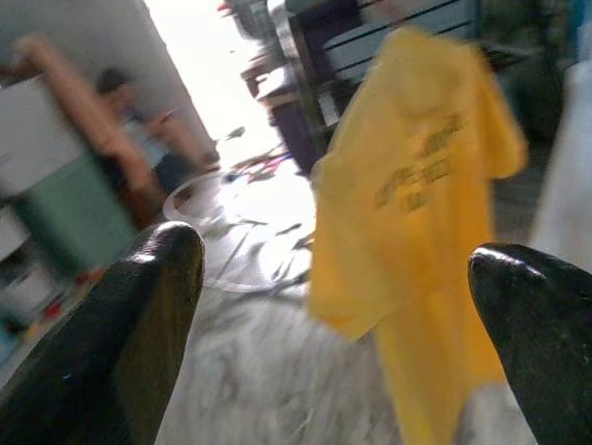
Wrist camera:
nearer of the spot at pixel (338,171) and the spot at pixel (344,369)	spot at pixel (338,171)
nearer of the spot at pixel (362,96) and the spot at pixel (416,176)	spot at pixel (362,96)
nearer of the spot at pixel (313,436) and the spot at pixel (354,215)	spot at pixel (354,215)
